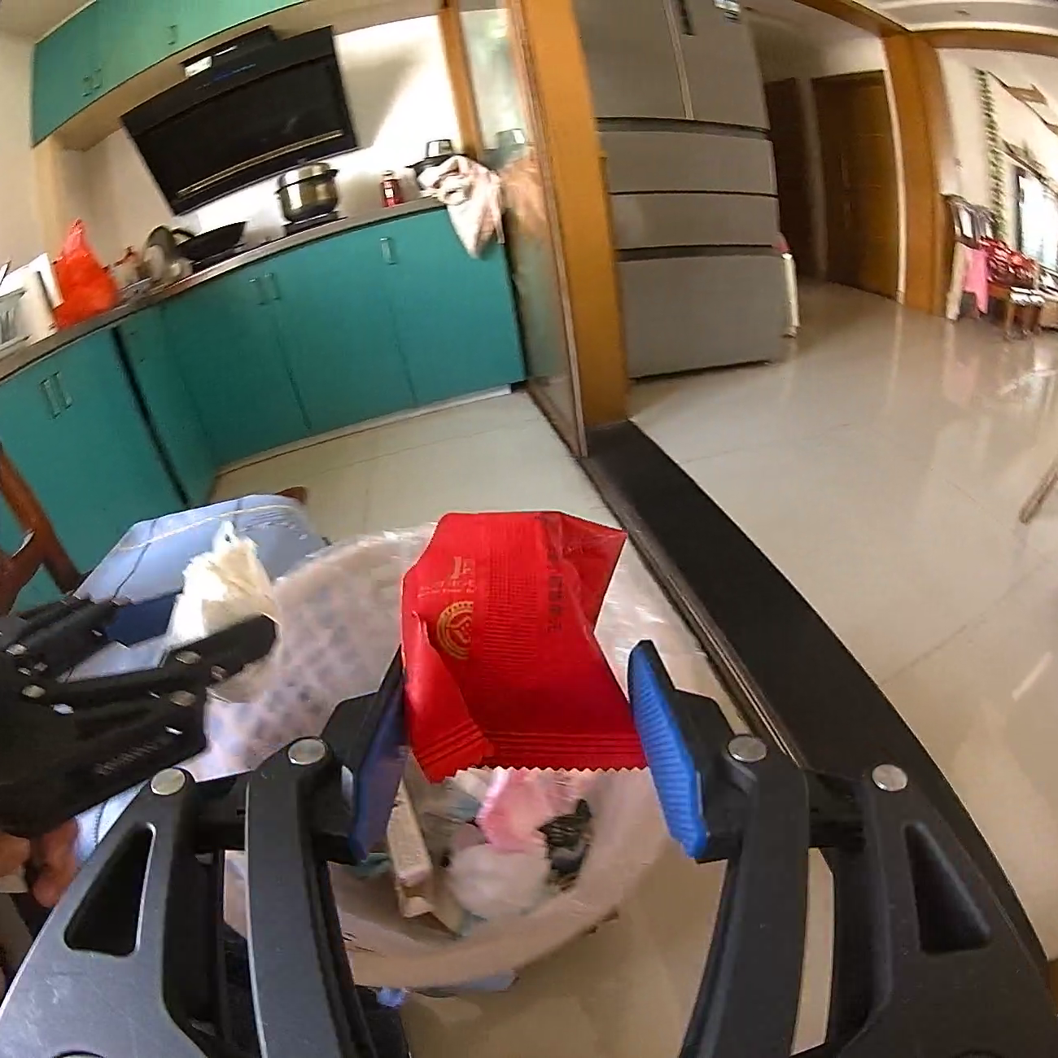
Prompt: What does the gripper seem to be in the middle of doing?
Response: Throwing away a wrapper

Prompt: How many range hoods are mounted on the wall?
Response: There is one range hood.

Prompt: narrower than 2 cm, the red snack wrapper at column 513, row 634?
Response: No

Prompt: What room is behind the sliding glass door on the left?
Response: A kitchen

